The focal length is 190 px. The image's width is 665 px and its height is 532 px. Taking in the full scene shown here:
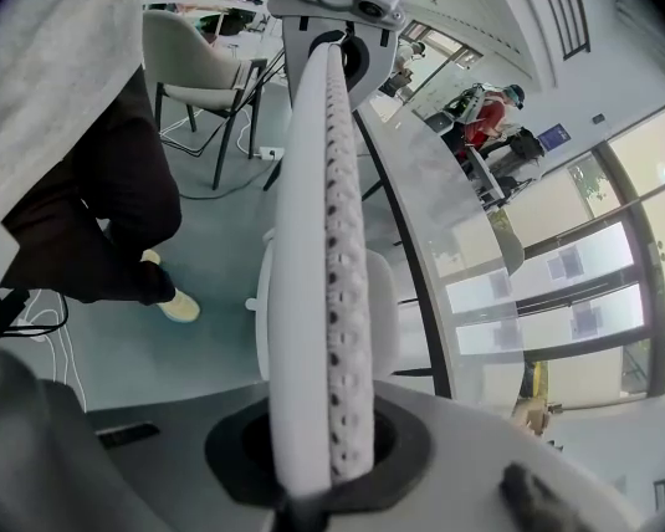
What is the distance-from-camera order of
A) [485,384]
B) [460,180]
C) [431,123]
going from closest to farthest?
[485,384], [460,180], [431,123]

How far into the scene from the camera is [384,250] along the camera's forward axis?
1.437 m

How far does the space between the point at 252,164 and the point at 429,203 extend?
110.7cm

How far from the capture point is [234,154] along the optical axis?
1029 mm

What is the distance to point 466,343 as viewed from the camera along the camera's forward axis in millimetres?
284

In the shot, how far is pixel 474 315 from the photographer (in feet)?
1.098

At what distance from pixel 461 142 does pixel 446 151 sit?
160.7cm

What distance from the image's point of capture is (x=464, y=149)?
6.097 ft

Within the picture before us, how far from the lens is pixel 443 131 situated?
1673 millimetres

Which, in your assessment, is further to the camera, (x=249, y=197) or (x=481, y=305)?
(x=249, y=197)

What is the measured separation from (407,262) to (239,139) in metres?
1.566

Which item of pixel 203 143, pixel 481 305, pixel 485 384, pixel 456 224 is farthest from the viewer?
pixel 203 143

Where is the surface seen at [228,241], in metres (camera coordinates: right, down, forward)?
(-0.508, -0.125, 0.847)

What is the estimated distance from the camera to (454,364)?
24.4cm

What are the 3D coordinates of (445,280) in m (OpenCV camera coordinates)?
(0.197, 0.022, 0.301)

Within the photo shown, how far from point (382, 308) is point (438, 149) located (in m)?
0.674

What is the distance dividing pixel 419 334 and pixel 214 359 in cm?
136.1

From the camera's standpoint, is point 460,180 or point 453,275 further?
point 460,180

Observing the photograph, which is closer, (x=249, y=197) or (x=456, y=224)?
(x=456, y=224)

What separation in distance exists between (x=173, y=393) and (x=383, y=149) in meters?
1.067

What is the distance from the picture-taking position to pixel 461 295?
32.4 cm

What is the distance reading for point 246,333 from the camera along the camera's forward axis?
746 mm

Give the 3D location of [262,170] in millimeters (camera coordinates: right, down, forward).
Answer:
(-430, -603, 1085)
